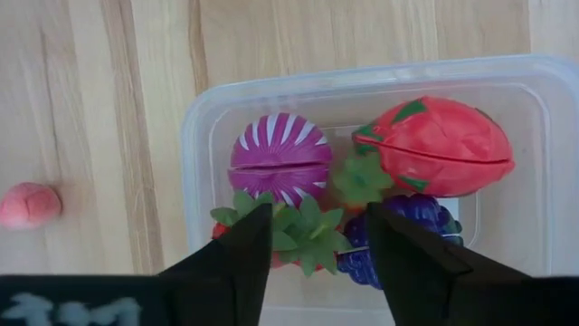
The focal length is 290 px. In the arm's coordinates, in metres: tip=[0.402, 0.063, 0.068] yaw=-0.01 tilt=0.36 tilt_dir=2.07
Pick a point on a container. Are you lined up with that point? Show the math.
Container: pixel (519, 217)
Going straight down, the gripper lands at: (325, 198)
Offset right in the picture ≈ 0.109 m
Offset up in the picture ≈ -0.015 m
Picture right, in the arm's axes = (cos(yaw), sin(yaw)) = (cos(-0.01), sin(-0.01)) = (1.000, -0.010)
Picture up, in the arm's axes = (-sin(yaw), cos(yaw)) = (0.010, 1.000)
Move = offset right × picture right + offset up × picture up = 0.109 × (1.000, -0.010) + (-0.015) × (0.010, 1.000) = (0.109, -0.016) m
New position = tip + move = (0.402, 0.063) + (0.109, -0.016) = (0.511, 0.047) m
Distance to move = √(0.109² + (-0.016)²) = 0.110 m
Lined up (within 0.02 m)? 0.110 ≥ 0.02, so no
